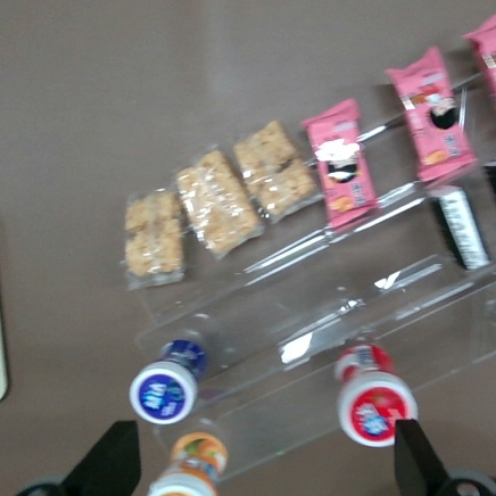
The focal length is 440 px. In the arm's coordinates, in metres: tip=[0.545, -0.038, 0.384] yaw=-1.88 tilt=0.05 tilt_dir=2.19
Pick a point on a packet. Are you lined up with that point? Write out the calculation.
Packet: pixel (423, 85)
Where the gripper would land: (301, 263)
Error right in the picture ≈ 0.129 m
Error up in the picture ≈ 0.188 m
Picture right, in the arm's axes = (cos(yaw), sin(yaw)) = (cos(-1.88), sin(-1.88)) = (-0.304, -0.953)
Picture up, in the arm's axes = (-sin(yaw), cos(yaw)) = (0.953, -0.304)
Move = error right · picture right + error up · picture up = 0.129 · (-0.304, -0.953) + 0.188 · (0.953, -0.304) = (0.140, -0.180) m
Goal = tip + move = (0.545, -0.038) + (0.140, -0.180) = (0.685, -0.218) m
Distance to move = √(0.140² + (-0.180)²) = 0.228 m
Lined up (within 0.02 m)? 0.228 ≥ 0.02, so no
